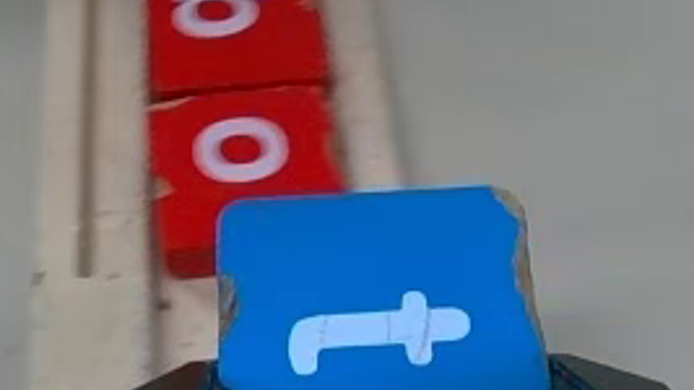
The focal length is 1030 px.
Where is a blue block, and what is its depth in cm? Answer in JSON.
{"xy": [385, 378], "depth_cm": 9.3}
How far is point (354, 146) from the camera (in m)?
0.183
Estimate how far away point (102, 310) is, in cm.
16.8
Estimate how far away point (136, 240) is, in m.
0.175
